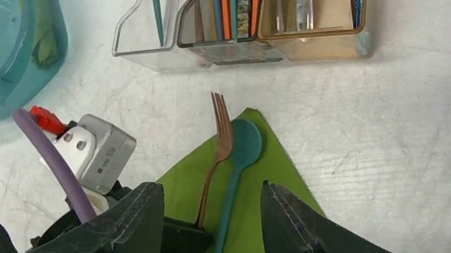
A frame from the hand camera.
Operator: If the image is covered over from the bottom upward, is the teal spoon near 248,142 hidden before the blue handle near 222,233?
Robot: No
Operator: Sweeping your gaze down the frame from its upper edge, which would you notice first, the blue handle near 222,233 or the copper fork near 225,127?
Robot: The copper fork
